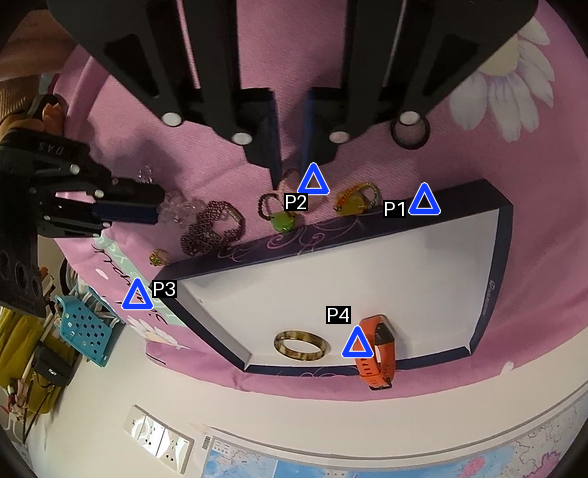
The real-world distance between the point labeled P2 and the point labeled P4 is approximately 4.9 in.
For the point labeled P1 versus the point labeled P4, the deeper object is the point labeled P4.
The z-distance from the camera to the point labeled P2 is 5.1 in.
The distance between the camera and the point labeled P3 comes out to 11.4 in.
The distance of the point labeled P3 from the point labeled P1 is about 14.9 in.
